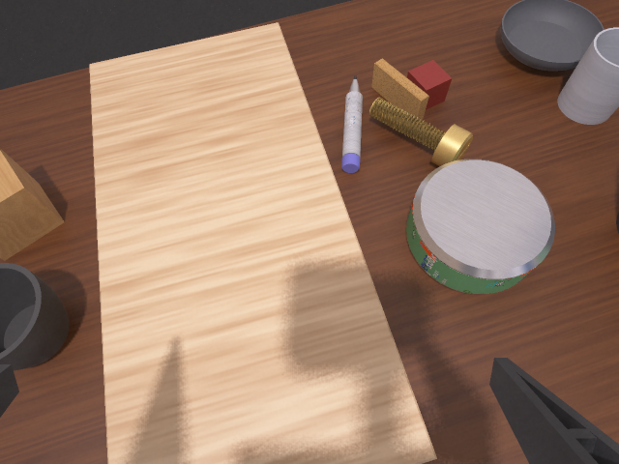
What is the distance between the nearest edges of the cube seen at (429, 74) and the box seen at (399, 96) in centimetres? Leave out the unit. 0.4
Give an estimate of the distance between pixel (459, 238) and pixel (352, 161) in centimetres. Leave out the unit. 9.7
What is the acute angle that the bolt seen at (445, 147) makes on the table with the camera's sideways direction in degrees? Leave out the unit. 39
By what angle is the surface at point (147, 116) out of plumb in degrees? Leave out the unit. 90
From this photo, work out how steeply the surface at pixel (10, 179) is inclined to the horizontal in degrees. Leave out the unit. 1
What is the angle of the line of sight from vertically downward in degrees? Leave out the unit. 27
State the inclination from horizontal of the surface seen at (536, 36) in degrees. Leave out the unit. 0
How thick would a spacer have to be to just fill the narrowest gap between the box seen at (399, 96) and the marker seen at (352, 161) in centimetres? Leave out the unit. 1.1
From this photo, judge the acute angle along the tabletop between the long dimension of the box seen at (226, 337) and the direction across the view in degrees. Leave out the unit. 75
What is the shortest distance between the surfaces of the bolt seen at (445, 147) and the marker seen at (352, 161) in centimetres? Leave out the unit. 0.7
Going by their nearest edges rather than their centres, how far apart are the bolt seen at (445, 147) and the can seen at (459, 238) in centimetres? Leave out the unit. 0.6
